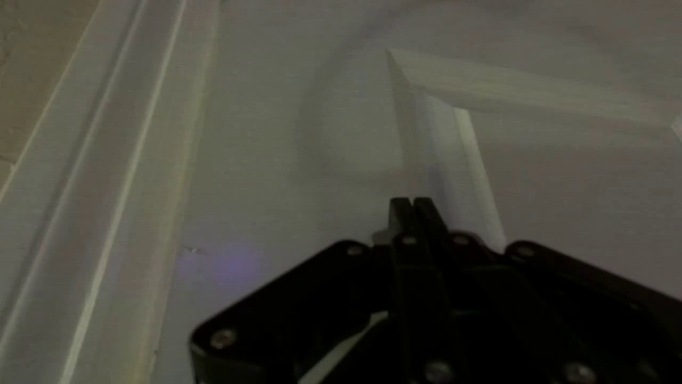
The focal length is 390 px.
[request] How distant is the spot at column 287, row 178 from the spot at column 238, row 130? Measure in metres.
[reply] About 0.038 m, straight-line.
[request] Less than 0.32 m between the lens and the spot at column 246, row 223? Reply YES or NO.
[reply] YES
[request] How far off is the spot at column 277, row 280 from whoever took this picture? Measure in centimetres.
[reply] It's about 10.6 cm away.
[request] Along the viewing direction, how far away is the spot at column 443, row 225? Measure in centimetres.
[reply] Roughly 14.4 cm from the viewpoint.
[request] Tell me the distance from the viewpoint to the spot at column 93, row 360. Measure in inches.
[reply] 5.7 in.
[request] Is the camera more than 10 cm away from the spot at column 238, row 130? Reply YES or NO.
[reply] YES
